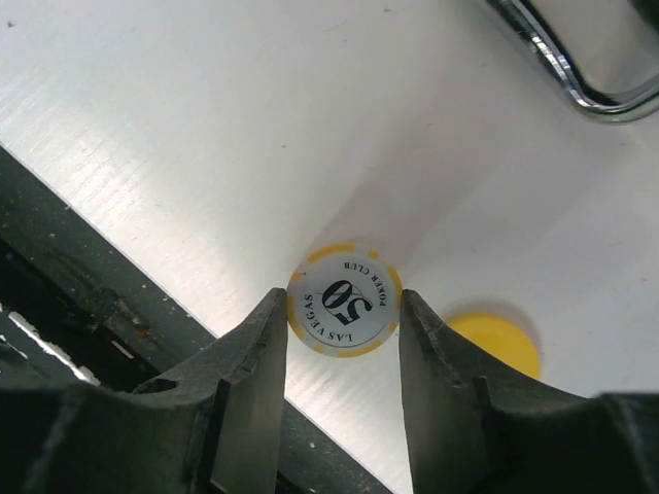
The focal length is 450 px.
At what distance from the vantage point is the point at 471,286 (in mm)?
164

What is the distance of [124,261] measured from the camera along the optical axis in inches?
6.66

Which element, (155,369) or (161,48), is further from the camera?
(155,369)

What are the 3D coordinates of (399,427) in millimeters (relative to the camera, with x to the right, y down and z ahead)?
(28, 72, 175)

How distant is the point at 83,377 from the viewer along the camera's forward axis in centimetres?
16.4

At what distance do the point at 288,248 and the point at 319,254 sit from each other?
17 mm

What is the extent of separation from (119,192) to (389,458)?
0.468ft

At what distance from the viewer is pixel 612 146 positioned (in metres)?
0.155

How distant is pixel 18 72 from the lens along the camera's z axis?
0.144 metres

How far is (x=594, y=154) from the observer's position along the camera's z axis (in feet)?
0.510

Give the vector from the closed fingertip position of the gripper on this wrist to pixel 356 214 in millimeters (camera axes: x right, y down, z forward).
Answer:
(4, -28, 8)

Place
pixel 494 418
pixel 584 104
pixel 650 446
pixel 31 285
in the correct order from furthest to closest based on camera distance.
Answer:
pixel 31 285
pixel 584 104
pixel 494 418
pixel 650 446

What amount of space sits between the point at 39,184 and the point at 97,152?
3.2cm

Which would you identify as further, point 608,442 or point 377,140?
point 377,140

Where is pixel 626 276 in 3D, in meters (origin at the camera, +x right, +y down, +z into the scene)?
(0.115, 0.011, 0.165)

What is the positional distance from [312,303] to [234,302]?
0.032 m

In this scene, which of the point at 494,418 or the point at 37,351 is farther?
the point at 37,351

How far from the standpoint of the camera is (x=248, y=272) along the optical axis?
160mm

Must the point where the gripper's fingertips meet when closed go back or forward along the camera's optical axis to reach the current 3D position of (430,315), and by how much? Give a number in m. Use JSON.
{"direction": "back", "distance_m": 0.033}

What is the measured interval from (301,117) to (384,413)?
11.5cm

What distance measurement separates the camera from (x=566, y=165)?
0.156 meters

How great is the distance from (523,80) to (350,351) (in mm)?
111

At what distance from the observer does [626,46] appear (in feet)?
0.486

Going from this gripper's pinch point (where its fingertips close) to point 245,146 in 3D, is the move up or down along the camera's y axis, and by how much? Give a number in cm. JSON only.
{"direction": "up", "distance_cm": 5.1}

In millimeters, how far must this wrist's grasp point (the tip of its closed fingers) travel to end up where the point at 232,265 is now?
43

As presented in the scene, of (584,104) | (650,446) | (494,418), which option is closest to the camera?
(650,446)

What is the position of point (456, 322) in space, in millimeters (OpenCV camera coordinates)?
(48, 28, 164)
